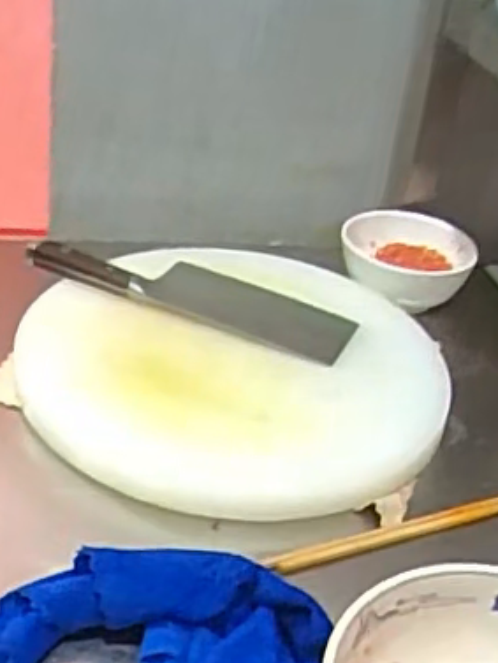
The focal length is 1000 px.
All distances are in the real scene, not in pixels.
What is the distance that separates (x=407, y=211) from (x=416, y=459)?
1.238 feet

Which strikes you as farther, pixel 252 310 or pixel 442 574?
pixel 252 310

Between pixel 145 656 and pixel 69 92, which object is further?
pixel 69 92

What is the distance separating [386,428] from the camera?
2.606ft

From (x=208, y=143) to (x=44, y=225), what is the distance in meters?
0.23

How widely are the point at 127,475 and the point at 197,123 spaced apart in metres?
0.47

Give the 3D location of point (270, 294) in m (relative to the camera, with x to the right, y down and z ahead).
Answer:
(0.020, -0.035, 0.961)

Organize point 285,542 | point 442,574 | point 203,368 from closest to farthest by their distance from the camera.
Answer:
point 442,574 < point 285,542 < point 203,368

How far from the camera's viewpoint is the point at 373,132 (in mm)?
1084

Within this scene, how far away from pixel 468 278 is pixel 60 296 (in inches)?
16.32

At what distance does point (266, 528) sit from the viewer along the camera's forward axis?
0.73m

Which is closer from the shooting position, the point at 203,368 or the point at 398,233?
the point at 203,368

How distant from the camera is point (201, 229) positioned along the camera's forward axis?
1163 mm

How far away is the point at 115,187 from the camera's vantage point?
1132 millimetres

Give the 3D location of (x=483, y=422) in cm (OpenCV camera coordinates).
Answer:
(21.3, 8.4, 90.9)

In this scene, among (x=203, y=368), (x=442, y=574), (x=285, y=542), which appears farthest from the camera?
(x=203, y=368)

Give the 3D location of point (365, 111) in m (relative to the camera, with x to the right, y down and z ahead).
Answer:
(0.123, -0.233, 1.065)

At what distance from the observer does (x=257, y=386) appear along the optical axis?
85.4cm

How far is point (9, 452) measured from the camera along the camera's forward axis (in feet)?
2.63

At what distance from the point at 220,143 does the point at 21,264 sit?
26.7 centimetres

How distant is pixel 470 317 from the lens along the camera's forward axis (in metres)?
1.02

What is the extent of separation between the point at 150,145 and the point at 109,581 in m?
0.60

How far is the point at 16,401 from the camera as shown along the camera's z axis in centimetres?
82.9
